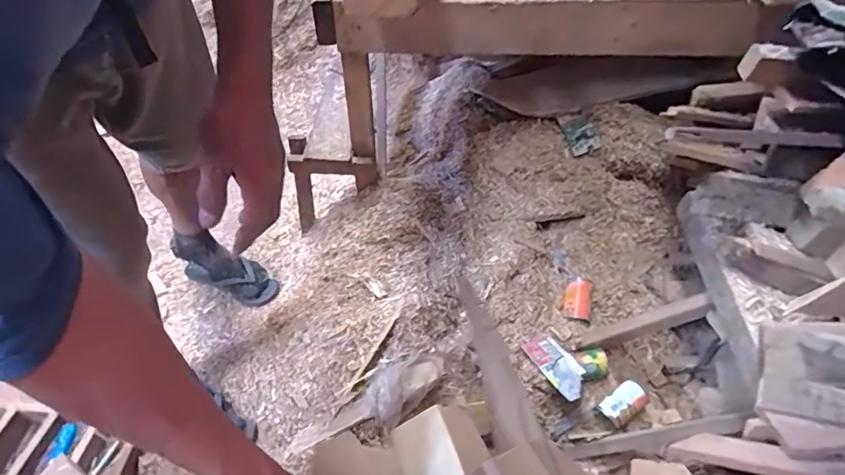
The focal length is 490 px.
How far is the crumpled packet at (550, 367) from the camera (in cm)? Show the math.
Edges: (527, 340), (580, 398)
Real span ~ 14.6 cm
Apparent span = sqrt((580 - 527)**2 + (398 - 340)**2) = 79 px
Depth = focal length * real span / apparent span = 490 * 14.6 / 79 = 90.6 cm
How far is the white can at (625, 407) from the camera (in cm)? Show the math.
Edges: (607, 418), (642, 387)
Real span ~ 8.4 cm
Apparent span = sqrt((642 - 607)**2 + (418 - 387)**2) = 47 px
Depth = focal length * real span / apparent span = 490 * 8.4 / 47 = 87.6 cm
